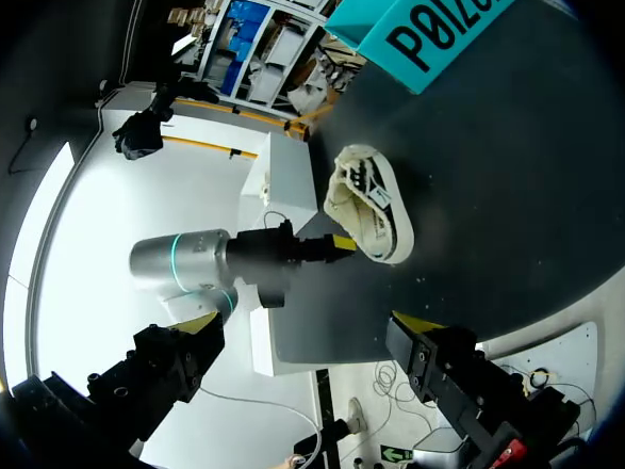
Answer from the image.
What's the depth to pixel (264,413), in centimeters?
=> 126.9cm.
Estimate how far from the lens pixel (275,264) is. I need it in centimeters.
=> 30.4cm.
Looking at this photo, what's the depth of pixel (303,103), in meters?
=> 2.285m.
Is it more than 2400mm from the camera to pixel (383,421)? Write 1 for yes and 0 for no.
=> 0
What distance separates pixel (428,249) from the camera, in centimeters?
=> 30.5cm.
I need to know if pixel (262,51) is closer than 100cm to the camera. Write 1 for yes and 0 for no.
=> 0
